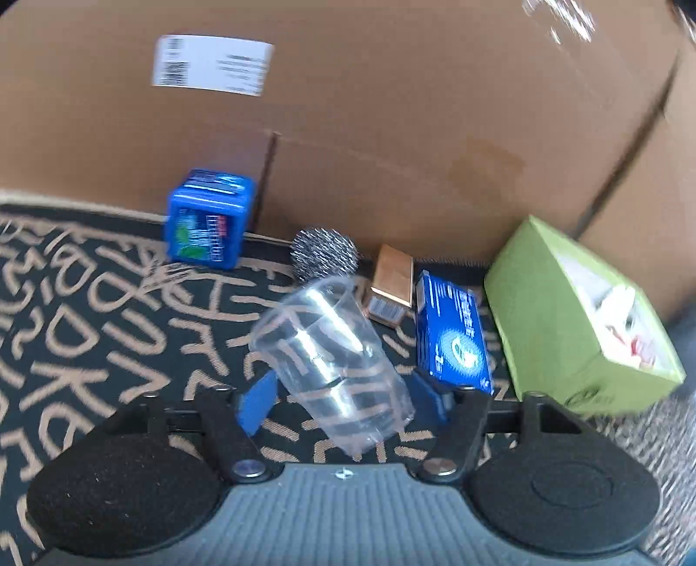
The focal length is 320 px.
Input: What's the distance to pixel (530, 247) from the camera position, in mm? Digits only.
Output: 261
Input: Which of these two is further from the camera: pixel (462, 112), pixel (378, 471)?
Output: pixel (462, 112)
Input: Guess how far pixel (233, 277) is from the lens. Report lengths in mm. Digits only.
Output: 221
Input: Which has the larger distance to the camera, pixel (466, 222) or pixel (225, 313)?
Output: pixel (466, 222)
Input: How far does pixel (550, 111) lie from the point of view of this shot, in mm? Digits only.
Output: 199
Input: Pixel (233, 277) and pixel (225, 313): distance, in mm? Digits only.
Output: 34
